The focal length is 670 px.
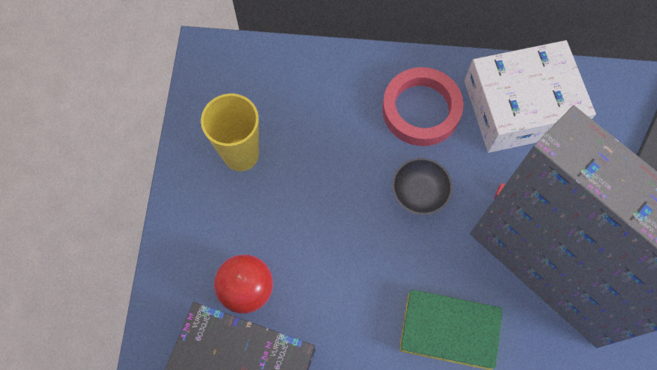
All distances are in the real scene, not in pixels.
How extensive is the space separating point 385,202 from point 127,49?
1.28 meters

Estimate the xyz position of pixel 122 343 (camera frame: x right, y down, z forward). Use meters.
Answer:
(-0.252, 0.194, 0.825)

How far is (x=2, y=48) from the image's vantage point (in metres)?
1.91

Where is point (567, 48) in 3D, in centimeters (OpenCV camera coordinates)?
(31.6, -18.0, 89.4)

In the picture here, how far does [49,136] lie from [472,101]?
130.4 cm

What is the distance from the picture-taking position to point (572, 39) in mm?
1424

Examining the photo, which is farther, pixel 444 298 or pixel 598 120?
pixel 598 120

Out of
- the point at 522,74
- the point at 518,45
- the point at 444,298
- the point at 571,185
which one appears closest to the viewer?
the point at 571,185

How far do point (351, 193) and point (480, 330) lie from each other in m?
0.24

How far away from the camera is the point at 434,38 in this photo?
1.47 meters

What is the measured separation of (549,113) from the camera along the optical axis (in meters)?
0.86

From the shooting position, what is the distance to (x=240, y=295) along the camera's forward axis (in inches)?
30.86

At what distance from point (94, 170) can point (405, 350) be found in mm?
1235

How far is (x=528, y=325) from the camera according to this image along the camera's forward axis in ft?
2.73

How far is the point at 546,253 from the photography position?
0.74 m

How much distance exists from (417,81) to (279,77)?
0.19m

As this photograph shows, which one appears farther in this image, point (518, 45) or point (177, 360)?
point (518, 45)

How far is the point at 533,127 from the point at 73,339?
49.56 inches

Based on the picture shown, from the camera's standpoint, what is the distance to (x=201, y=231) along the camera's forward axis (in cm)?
87.3

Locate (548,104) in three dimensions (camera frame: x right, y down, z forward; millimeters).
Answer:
(282, -103, 867)

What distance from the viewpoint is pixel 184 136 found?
91.9 cm

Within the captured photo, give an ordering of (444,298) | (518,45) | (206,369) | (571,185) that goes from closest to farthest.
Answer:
(571,185) < (206,369) < (444,298) < (518,45)

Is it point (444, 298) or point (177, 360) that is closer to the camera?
point (177, 360)
